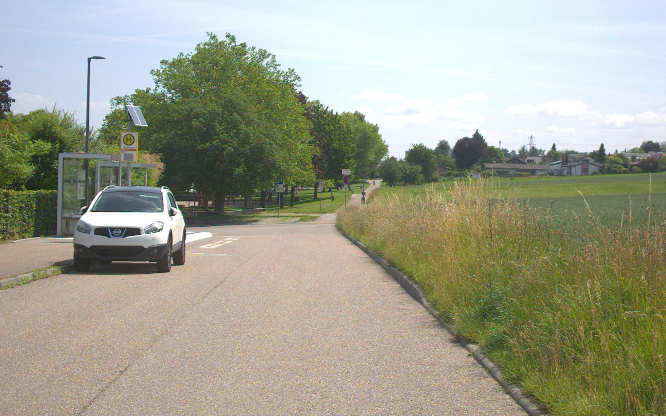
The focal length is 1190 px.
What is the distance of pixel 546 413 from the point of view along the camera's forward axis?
772 cm

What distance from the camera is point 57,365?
10.1 m

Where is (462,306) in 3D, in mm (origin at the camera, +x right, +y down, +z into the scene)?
(1436, 1114, 12914)

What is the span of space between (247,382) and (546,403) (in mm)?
2470

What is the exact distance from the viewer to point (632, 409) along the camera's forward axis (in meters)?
6.61

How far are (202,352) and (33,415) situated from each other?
122 inches

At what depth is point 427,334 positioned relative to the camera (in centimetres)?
1244

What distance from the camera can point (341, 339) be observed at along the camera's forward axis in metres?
12.1

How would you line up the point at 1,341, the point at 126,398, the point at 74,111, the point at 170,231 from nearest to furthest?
the point at 126,398 → the point at 1,341 → the point at 170,231 → the point at 74,111

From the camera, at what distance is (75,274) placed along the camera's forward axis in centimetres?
2132

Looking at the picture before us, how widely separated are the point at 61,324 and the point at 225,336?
210 centimetres

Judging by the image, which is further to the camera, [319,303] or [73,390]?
[319,303]

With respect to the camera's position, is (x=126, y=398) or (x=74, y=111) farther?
(x=74, y=111)

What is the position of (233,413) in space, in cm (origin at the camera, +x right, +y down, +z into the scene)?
(-66, 142, 806)

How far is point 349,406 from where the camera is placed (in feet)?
27.5

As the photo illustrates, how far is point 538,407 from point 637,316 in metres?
0.95

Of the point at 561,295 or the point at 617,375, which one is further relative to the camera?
the point at 561,295

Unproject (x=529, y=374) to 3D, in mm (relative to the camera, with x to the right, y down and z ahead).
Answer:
(1437, 1227, 8601)

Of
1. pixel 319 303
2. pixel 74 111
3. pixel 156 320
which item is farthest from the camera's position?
pixel 74 111

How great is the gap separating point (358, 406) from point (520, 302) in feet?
7.98

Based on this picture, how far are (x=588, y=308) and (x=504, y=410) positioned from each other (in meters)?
1.35

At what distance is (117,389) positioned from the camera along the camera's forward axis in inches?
354

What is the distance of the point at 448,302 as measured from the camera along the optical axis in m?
13.9
